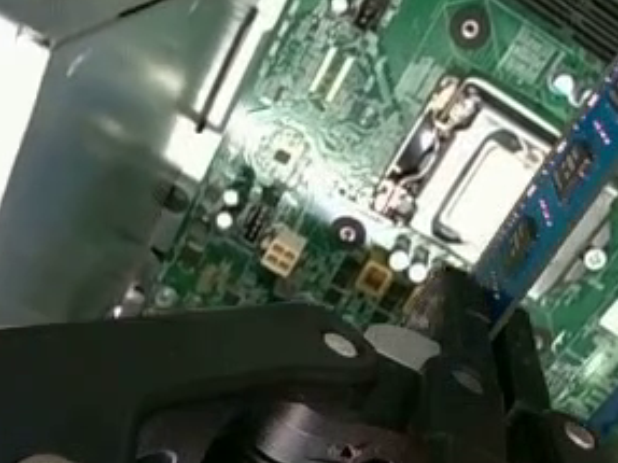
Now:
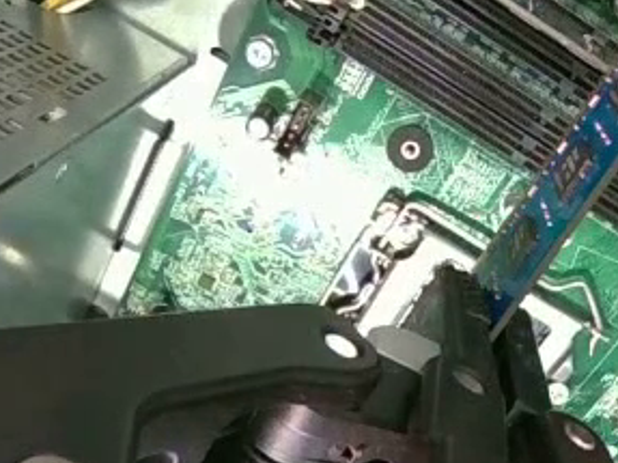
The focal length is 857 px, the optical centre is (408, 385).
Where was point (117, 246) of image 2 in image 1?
[200, 128]
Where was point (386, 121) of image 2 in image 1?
[450, 2]
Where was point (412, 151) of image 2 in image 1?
[471, 30]
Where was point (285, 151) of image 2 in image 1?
[360, 29]
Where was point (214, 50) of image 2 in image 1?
out of view
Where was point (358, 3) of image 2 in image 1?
out of view
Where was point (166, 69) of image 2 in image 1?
out of view
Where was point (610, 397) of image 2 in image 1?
out of view
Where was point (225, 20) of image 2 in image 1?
out of view
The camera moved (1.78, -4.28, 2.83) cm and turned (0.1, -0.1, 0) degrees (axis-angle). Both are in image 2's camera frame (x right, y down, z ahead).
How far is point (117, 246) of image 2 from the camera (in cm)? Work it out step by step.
Match in image 1: (200, 128)
Lens distortion: small
With the camera's turn undone = (200, 128) rotated by (-0.1, 0.1, 0) degrees = (202, 130)
Parallax in y = 130 - 246 = -116 px
Pixels from centre = 130 - 385 = -255 px
Depth = (focal length × move down - pixels from centre × move ahead) / parallax = (857 × (-4.28) - (-255) × 2.83) / (-116) = (-3667.96 - (-721.65)) / (-116) = -2946.31 / (-116) = 25.4 cm
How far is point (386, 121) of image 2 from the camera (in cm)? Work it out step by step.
Match in image 1: (450, 2)
Lens distortion: small
With the camera's turn undone = (450, 2) rotated by (-0.1, 0.1, 0) degrees = (451, 4)
Parallax in y = 4 - 121 = -117 px
Pixels from centre = 4 - 385 = -381 px
Depth = (focal length × move down - pixels from centre × move ahead) / parallax = (857 × (-4.28) - (-381) × 2.83) / (-117) = (-3667.96 - (-1078.23)) / (-117) = -2589.73 / (-117) = 22.1 cm
